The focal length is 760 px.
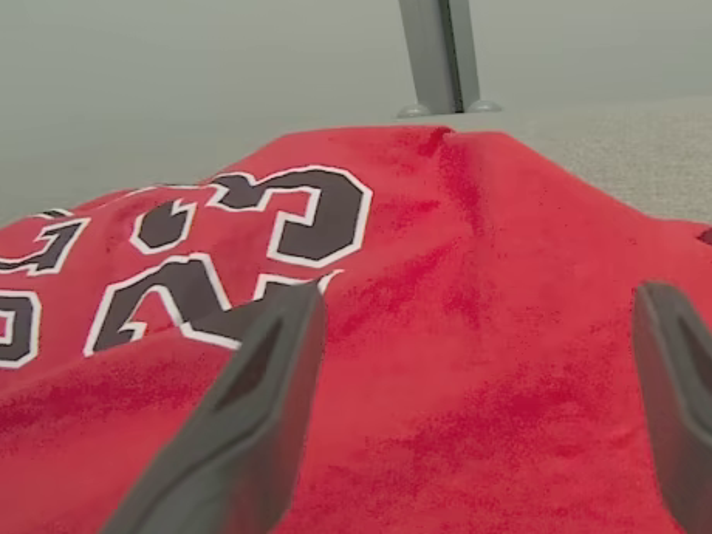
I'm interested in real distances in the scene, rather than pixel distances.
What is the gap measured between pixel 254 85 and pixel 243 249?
1.844ft

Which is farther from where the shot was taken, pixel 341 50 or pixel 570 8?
pixel 341 50

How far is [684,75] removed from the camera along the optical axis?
65.2 cm

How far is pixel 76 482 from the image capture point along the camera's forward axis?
18.5cm

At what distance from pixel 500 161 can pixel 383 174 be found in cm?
4.6

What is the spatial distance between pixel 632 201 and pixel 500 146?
76 millimetres

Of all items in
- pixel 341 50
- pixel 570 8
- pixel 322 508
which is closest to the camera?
pixel 322 508

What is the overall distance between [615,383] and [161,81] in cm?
69.8

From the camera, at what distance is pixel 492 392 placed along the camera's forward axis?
0.581ft

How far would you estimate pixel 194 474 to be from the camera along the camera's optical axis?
7.7cm

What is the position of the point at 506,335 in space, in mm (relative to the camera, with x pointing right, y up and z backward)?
(37, -17, -187)

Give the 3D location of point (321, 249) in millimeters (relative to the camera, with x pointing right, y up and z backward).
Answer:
(-10, 5, -241)

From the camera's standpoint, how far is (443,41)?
70.7cm

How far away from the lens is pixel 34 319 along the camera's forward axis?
235 millimetres

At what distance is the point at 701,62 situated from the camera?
64.2cm

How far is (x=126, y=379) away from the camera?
0.665ft

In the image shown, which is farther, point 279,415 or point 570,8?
point 570,8

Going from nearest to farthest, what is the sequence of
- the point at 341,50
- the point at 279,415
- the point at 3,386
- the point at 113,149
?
the point at 279,415 → the point at 3,386 → the point at 113,149 → the point at 341,50

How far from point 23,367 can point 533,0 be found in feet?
1.820

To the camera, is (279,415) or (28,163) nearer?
(279,415)

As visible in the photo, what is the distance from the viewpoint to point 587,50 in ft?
2.179

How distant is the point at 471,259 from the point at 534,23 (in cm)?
51.1

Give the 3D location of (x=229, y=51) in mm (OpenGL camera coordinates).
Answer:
(-119, 208, -754)
